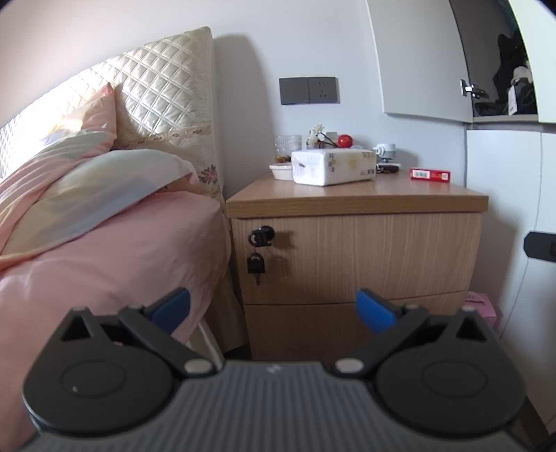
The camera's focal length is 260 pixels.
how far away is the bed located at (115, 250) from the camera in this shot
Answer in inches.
11.1 in.
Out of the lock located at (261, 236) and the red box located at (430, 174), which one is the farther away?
The red box.
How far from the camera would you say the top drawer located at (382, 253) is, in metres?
0.355 m.
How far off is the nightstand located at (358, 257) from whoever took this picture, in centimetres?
36.0 cm.
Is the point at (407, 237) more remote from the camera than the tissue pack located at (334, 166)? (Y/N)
N.
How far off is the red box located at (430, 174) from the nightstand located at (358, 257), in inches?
9.9 in.
